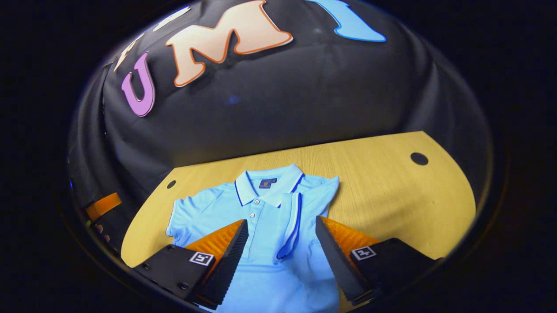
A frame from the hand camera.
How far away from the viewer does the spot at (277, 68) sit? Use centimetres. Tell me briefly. Measured from the camera, the spot at (277, 68) is 27.5 cm away.
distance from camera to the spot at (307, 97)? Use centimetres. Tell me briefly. In this image, the depth of the spot at (307, 97) is roughly 31.9 cm.
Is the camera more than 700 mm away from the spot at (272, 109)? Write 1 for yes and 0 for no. 0
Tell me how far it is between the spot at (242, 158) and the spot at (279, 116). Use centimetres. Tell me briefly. The spot at (279, 116) lies at a distance from the spot at (242, 158) of about 20.2 cm.
